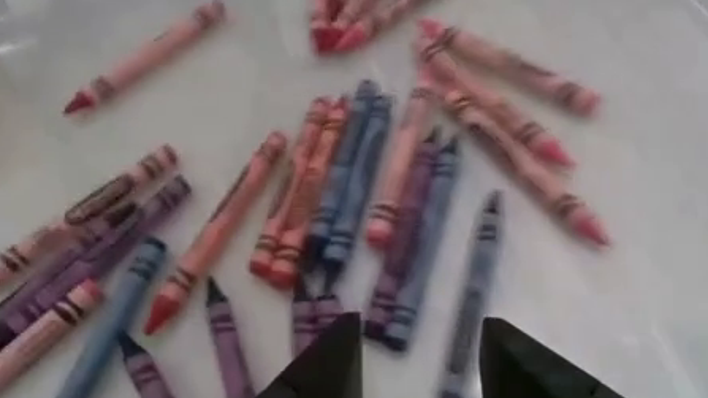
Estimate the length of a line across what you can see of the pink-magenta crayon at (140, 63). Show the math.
True size: about 9.6 cm
Opposite edges: (68, 113), (224, 5)
Apparent size = sqrt((224 - 68)^2 + (113 - 5)^2) = 190 px
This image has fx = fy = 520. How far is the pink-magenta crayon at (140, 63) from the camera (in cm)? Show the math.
Distance from the camera = focal length * true size / apparent size = 520 * 9.6 / 190 = 26.3 cm
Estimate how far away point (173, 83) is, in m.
0.25
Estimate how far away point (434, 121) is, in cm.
21.5
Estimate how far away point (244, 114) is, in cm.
23.2
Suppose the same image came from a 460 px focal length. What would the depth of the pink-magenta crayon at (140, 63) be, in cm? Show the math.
Distance from the camera = focal length * true size / apparent size = 460 * 9.6 / 190 = 23.2 cm
